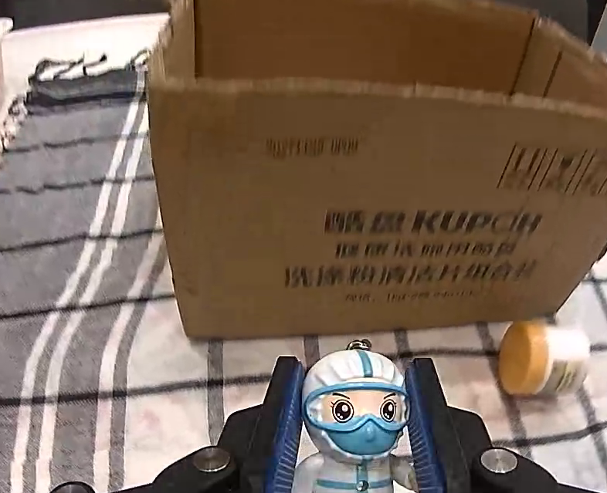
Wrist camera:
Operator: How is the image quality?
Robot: The image is somewhat soft and blurry, so the fine print is hard to read.
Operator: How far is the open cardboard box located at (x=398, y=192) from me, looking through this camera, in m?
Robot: 0.183 meters
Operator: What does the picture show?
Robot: A gripper holds a small figurine in front of an open cardboard box on a striped, checked cloth, with a small orange-capped bottle lying nearby.
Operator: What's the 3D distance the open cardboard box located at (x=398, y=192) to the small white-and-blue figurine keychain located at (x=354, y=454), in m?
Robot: 0.111 meters
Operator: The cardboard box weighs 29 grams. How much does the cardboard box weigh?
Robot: 29 grams
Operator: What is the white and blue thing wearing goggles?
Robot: A small figurine
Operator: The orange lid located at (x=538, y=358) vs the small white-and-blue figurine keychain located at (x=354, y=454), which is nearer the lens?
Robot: the small white-and-blue figurine keychain
